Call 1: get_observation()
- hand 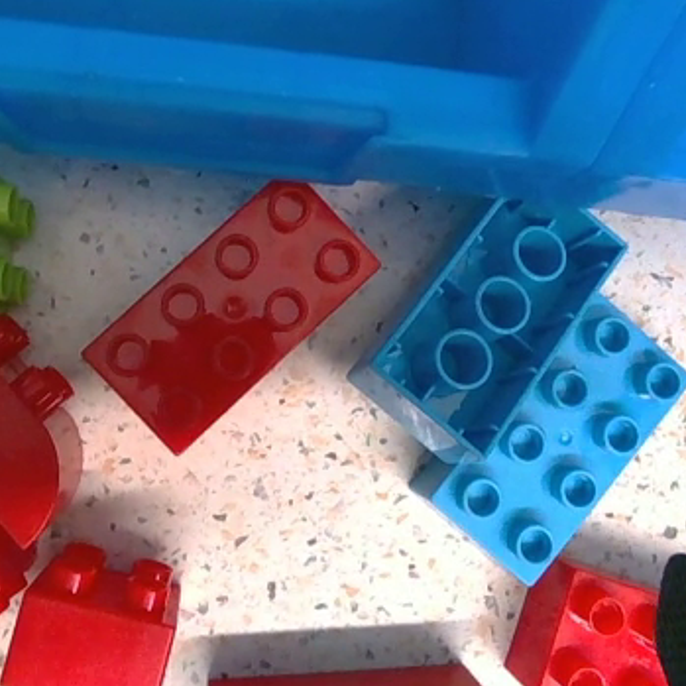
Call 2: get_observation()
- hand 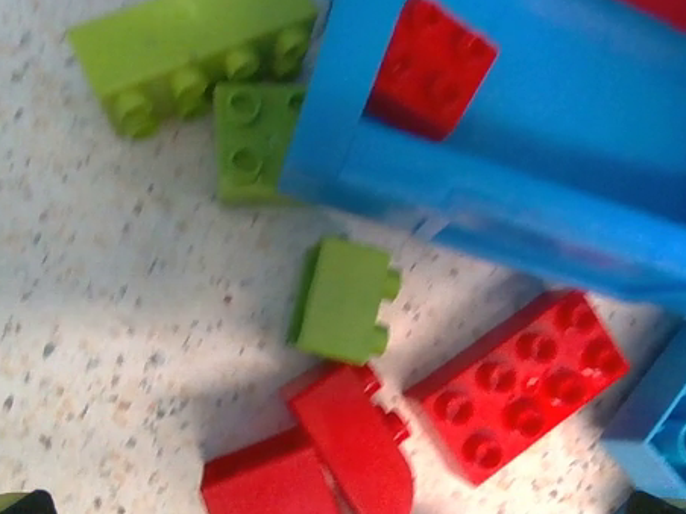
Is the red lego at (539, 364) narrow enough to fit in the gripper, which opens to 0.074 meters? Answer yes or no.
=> yes
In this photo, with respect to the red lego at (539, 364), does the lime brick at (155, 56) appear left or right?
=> left
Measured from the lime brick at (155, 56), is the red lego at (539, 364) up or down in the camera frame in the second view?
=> down
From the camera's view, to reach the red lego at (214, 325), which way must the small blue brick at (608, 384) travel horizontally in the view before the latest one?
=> left
